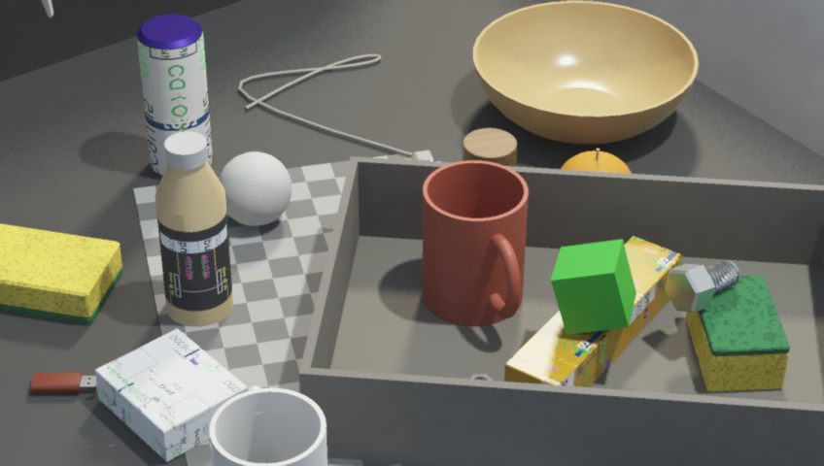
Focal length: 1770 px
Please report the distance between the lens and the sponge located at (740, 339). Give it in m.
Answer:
1.26
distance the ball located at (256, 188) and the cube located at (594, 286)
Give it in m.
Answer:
0.31
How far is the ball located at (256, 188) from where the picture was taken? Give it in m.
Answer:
1.40
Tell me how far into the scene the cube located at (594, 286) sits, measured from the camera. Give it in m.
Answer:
1.24
